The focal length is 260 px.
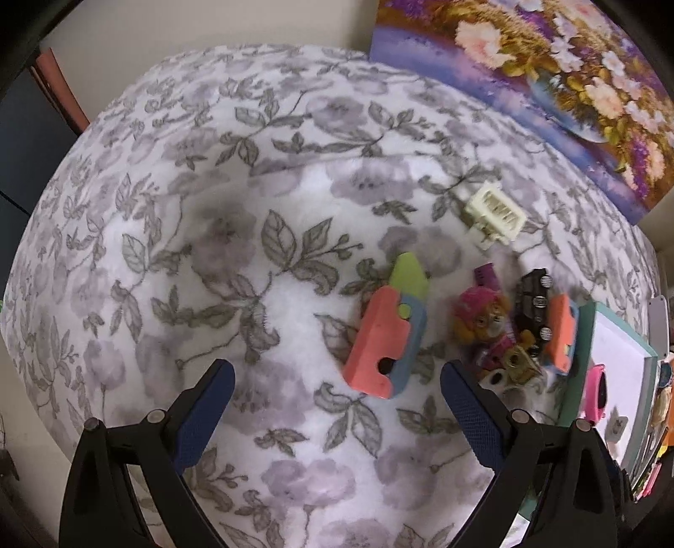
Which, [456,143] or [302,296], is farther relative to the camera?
[456,143]

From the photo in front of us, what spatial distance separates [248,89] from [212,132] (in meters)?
0.091

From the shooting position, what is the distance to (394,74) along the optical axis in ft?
0.862

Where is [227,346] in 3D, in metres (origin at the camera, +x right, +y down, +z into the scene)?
(-0.077, 0.041, 0.171)

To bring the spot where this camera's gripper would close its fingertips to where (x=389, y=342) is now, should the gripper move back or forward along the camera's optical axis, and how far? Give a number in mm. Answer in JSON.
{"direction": "forward", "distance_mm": 26}

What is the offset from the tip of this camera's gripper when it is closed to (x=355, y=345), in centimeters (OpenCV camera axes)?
(1.3, 0.0, 3.0)

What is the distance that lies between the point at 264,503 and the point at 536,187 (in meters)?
0.399

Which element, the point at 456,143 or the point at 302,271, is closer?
the point at 302,271

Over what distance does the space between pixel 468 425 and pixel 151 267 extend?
245 millimetres

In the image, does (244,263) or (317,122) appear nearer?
(244,263)

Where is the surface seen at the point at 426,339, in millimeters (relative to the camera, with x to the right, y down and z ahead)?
(65, 36, 177)

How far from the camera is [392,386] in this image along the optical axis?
0.151 meters

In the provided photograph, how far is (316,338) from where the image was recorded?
175 millimetres

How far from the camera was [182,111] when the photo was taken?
0.237 metres

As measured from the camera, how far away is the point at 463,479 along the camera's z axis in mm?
148

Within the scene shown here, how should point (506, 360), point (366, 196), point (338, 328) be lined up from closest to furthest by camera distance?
1. point (506, 360)
2. point (338, 328)
3. point (366, 196)

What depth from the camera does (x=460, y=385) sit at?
0.295 feet

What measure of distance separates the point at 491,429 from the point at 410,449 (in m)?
0.117

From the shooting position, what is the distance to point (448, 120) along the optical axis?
240 mm

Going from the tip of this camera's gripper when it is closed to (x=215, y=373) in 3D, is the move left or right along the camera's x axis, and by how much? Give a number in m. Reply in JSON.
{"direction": "left", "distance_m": 0.048}

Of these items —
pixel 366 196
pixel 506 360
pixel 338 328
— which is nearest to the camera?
pixel 506 360

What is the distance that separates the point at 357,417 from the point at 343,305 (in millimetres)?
80

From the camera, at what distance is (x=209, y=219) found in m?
0.193

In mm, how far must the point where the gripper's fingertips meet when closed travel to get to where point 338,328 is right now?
48

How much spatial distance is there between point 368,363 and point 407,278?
0.064m

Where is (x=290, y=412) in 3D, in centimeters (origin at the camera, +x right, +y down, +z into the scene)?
(-3.1, 8.3, 16.1)

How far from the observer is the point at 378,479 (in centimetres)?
15.0
